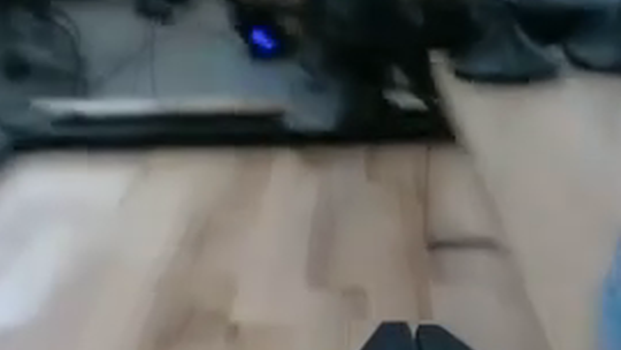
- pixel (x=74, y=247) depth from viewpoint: 0.576 m
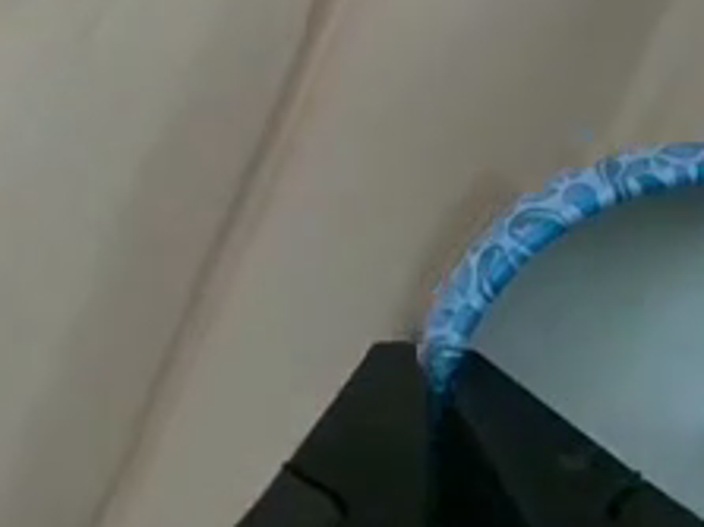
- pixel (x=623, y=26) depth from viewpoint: 0.303 m
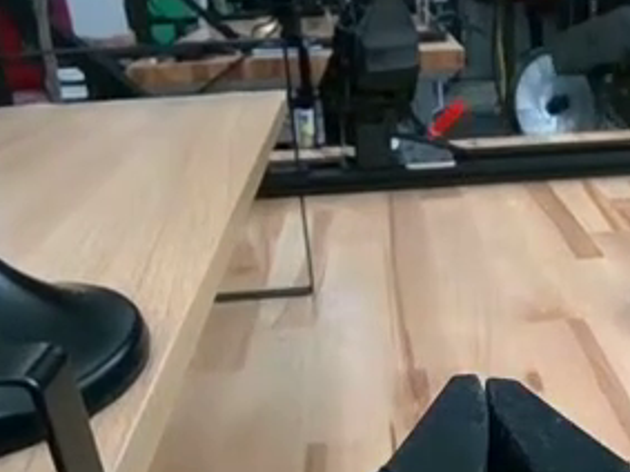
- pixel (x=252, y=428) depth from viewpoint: 0.389 m
